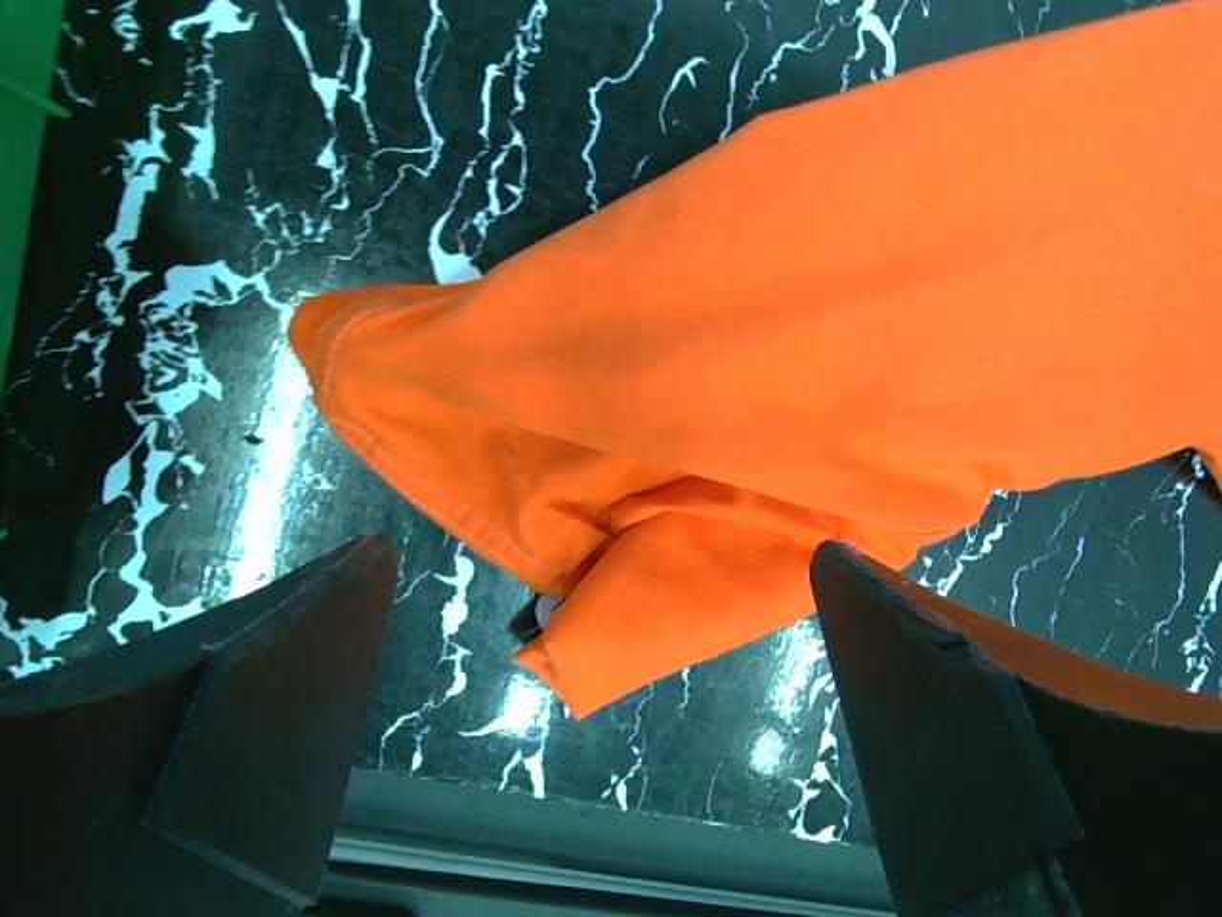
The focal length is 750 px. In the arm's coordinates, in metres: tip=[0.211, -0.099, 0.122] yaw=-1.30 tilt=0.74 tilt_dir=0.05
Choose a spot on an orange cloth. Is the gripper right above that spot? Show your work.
Orange cloth: pixel (930, 291)
Going straight down, the gripper lands at: (550, 484)
Gap right in the image ≈ 0.117 m
Gap up in the image ≈ 0.062 m
Image right, in the arm's axes = (cos(yaw), sin(yaw)) = (cos(-1.30), sin(-1.30)) = (0.267, -0.964)
Image up, in the arm's axes = (-sin(yaw), cos(yaw)) = (0.964, 0.267)
Move = gap right · image right + gap up · image up = 0.117 · (0.267, -0.964) + 0.062 · (0.964, 0.267) = (0.091, -0.096) m
Goal = tip + move = (0.211, -0.099) + (0.091, -0.096) = (0.302, -0.195) m
Length of the move = √(0.091² + (-0.096)²) = 0.132 m
Lined up (within 0.02 m)? 0.132 ≥ 0.02, so no
